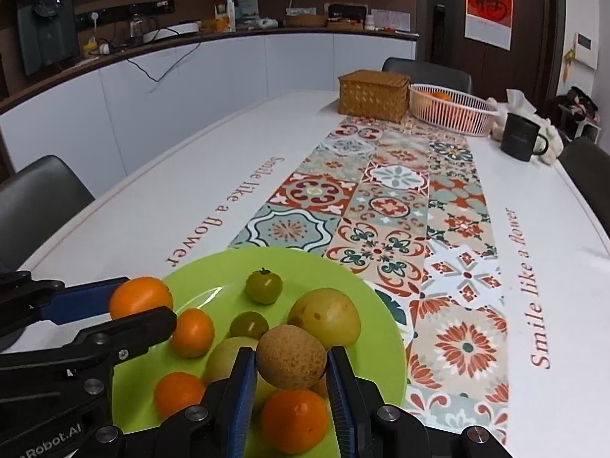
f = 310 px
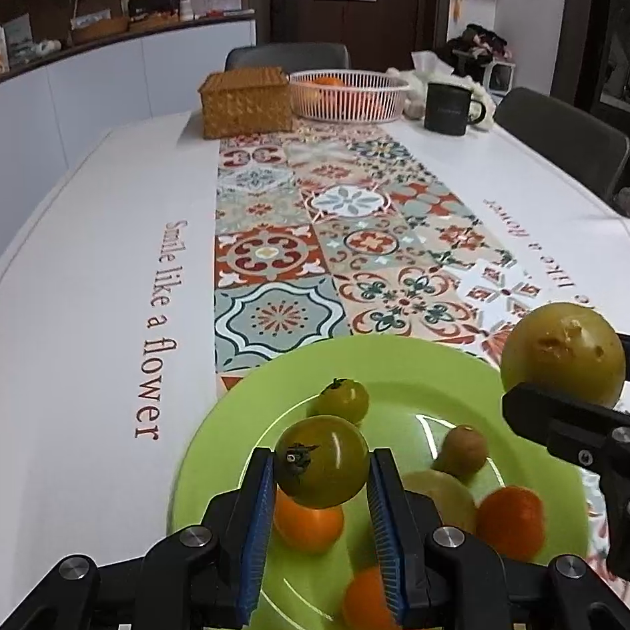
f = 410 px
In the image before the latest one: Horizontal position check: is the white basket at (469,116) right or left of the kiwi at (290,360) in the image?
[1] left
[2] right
2
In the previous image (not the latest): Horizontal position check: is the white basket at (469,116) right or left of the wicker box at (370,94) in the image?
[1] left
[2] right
2
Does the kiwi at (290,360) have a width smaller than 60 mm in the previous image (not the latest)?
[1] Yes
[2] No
1
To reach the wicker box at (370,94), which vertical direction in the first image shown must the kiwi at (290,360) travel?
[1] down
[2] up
2
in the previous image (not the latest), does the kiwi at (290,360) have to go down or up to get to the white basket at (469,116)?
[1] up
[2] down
1
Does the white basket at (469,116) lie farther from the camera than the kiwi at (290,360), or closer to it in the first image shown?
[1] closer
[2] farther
2
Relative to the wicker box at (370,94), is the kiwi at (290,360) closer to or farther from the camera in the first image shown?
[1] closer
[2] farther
1
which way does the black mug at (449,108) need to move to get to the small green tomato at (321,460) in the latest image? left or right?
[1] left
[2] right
1
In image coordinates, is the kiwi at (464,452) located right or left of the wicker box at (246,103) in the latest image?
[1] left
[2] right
2
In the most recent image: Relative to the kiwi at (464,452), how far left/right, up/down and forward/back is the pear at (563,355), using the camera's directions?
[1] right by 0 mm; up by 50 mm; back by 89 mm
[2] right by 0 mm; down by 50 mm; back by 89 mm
1
